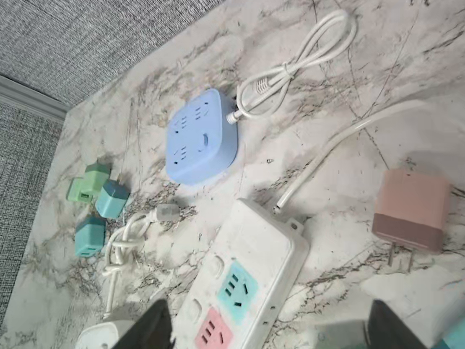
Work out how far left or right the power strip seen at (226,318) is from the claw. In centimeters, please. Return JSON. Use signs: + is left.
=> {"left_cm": 4.0}
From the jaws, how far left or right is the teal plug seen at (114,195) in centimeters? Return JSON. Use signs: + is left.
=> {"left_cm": 24.2}
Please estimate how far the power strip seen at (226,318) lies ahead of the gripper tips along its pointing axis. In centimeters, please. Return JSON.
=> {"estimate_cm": 8.9}
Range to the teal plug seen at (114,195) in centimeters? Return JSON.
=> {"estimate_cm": 42.2}
